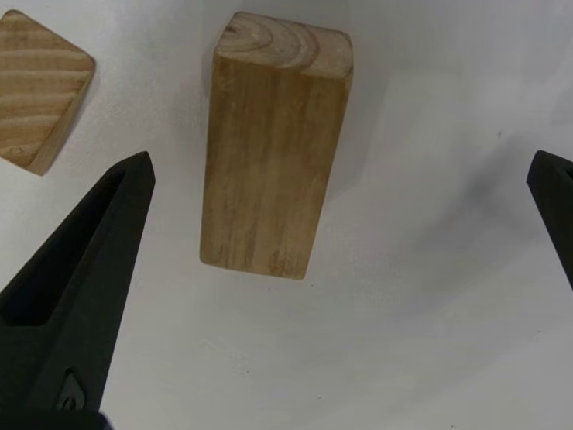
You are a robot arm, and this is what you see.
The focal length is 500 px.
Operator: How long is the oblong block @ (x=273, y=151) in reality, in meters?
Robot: Roughly 0.065 meters at its longest.
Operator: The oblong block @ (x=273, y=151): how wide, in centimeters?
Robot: About 2.9 centimeters, judging by the image.
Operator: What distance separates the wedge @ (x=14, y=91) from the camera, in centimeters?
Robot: That's 12.8 centimeters.
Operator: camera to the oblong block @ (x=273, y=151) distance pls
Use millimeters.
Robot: Somewhere near 113 millimeters.
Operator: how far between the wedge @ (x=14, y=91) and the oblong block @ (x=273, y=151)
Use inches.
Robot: Somewhere around 2.8 inches.
